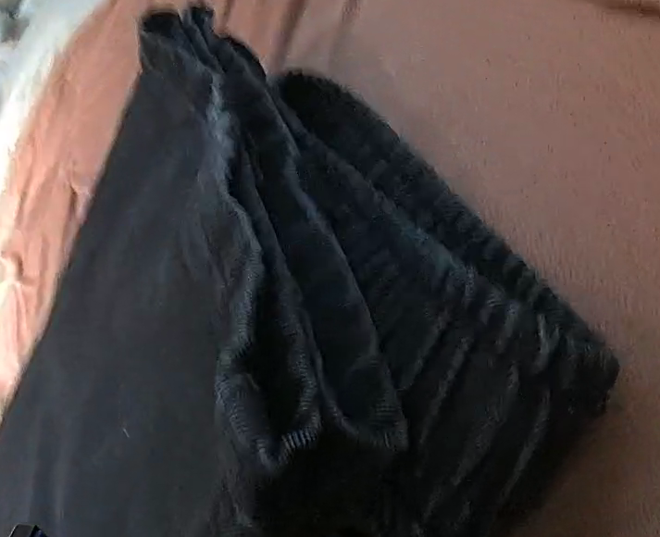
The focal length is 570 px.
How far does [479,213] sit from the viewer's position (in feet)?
0.539

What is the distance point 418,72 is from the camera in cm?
21.8

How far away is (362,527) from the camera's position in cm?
10.2

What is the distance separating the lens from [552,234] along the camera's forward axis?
0.140 m

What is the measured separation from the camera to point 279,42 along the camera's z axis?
32.6cm

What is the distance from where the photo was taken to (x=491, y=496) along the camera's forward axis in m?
0.104
